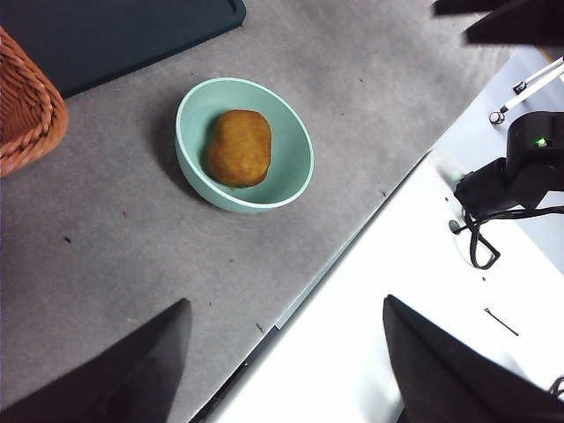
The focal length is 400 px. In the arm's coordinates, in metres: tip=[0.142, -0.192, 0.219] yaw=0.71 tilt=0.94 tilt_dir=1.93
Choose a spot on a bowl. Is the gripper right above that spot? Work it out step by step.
Bowl: pixel (288, 157)
Where the gripper would land: (169, 380)
Gap right in the picture ~ 0.074 m
Gap up in the picture ~ 0.189 m
Picture right, in the arm's axes = (cos(yaw), sin(yaw)) = (cos(0.71), sin(0.71)) = (0.758, 0.652)
Picture up, in the arm's axes = (-sin(yaw), cos(yaw)) = (-0.652, 0.758)
Move = gap right * picture right + gap up * picture up = 0.074 * (0.758, 0.652) + 0.189 * (-0.652, 0.758) = (-0.067, 0.192) m
Goal = tip + move = (0.142, -0.192) + (-0.067, 0.192) = (0.075, 0.000) m
Length of the move = sqrt((-0.067)**2 + 0.192**2) = 0.203 m
Lined up (within 0.02 m)? 0.203 >= 0.02, so no
